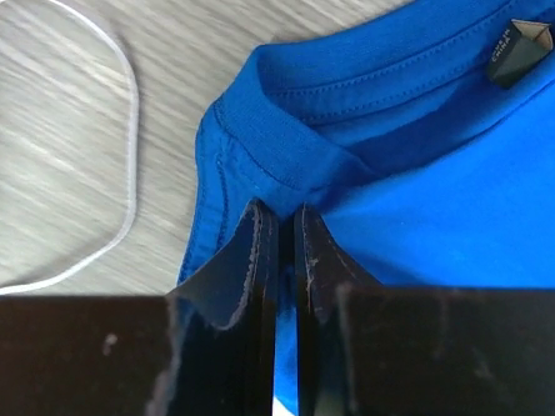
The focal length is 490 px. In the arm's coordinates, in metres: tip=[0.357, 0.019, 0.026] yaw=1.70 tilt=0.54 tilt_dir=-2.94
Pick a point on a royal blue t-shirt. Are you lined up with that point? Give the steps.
Royal blue t-shirt: pixel (443, 176)
Spot straight below the gripper: (286, 202)
Gap right in the picture: about 0.048 m
Gap up in the picture: about 0.012 m
Picture right, in the arm's axes = (cos(yaw), sin(yaw)) = (cos(1.70), sin(1.70)) = (-0.129, 0.992)
Picture up, in the arm's axes = (-sin(yaw), cos(yaw)) = (-0.992, -0.129)
Move = gap right * picture right + gap up * picture up = 0.048 * (-0.129, 0.992) + 0.012 * (-0.992, -0.129) = (-0.018, 0.046) m
Goal = tip + move = (0.357, 0.019) + (-0.018, 0.046) = (0.339, 0.065) m
Distance to move = sqrt((-0.018)^2 + 0.046^2) = 0.049 m
Lined up (within 0.02 m)? 0.049 >= 0.02, so no
